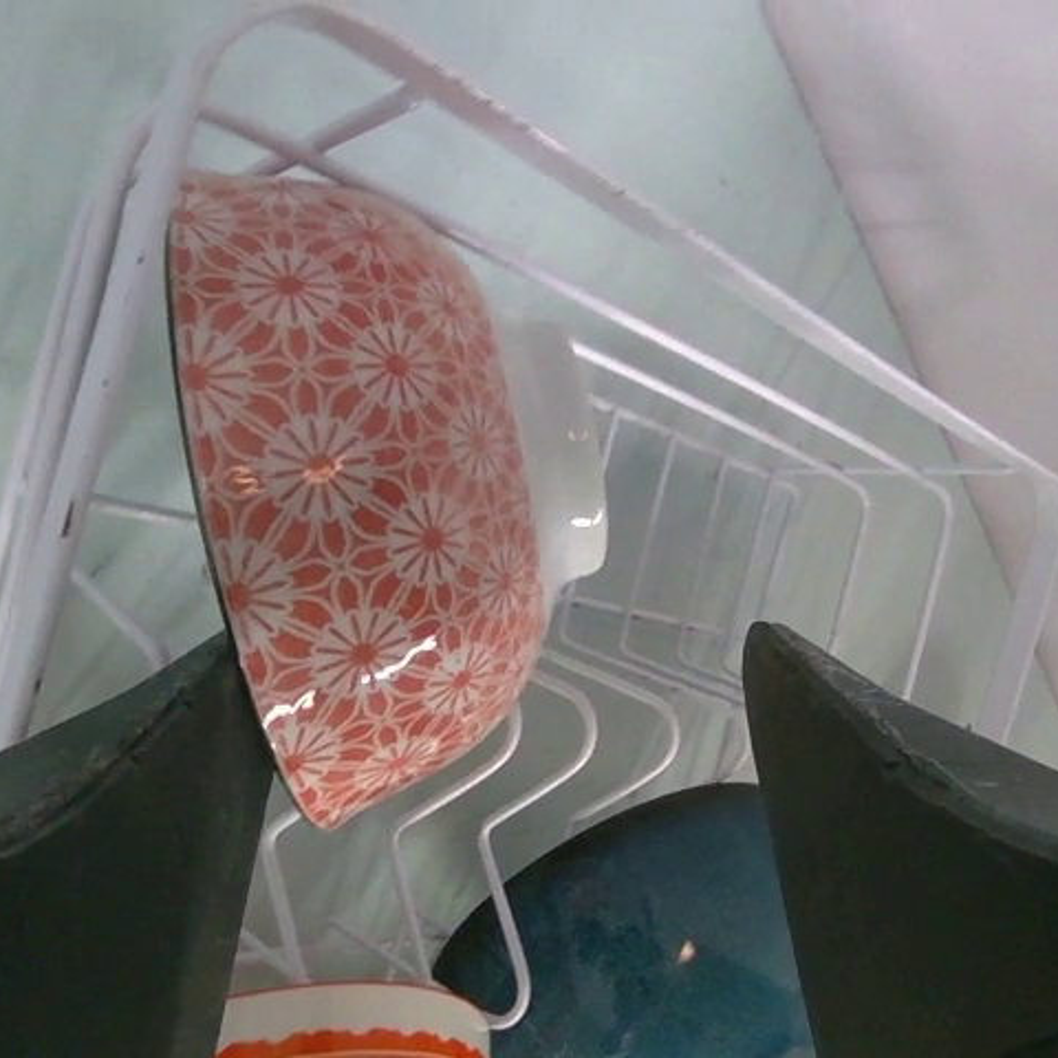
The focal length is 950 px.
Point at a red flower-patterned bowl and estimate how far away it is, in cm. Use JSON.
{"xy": [355, 439], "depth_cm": 12.8}
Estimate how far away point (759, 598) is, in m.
0.40
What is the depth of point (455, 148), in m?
0.26
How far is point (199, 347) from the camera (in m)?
0.12
